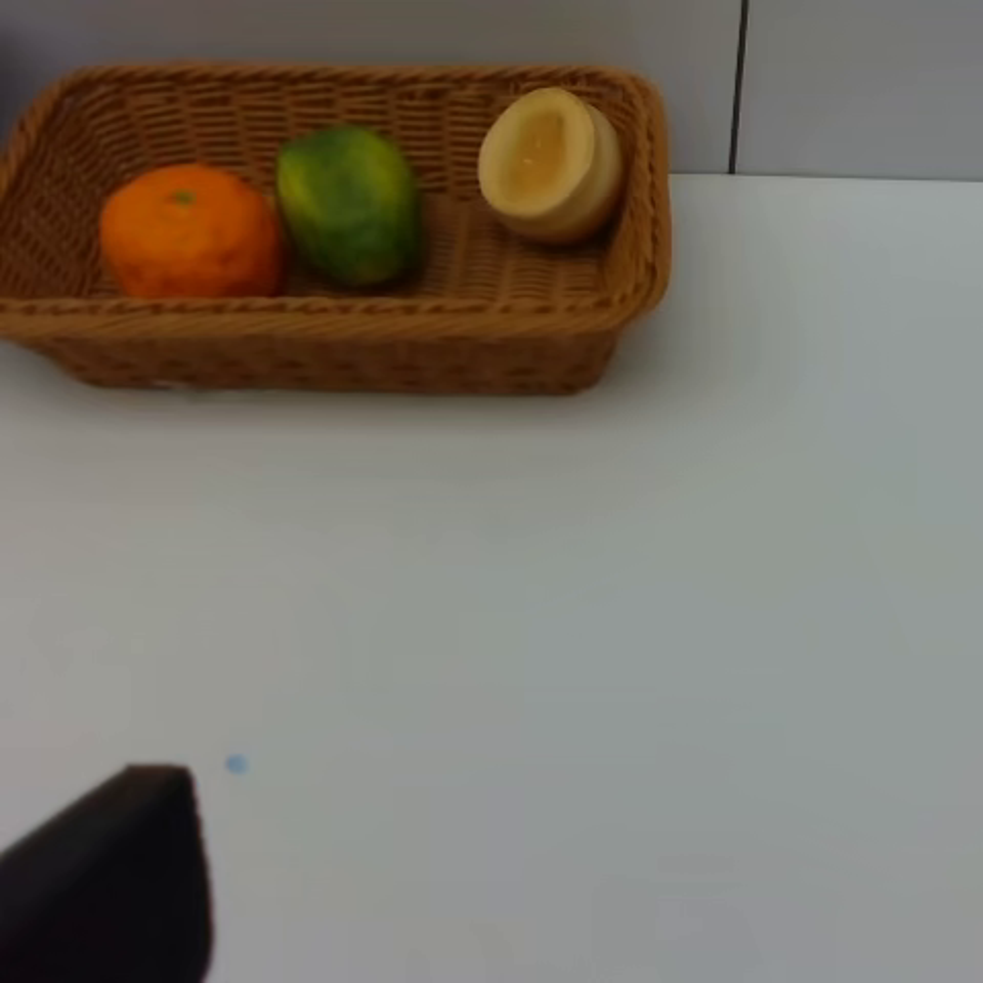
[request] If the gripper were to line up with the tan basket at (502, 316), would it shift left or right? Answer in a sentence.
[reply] Aligning the TCP with the tan basket requires a shift to the left.
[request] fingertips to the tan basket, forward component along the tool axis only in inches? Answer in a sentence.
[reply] Only counting the approach direction, the tan basket is forward of the fingertip plane by 14.3 inches.
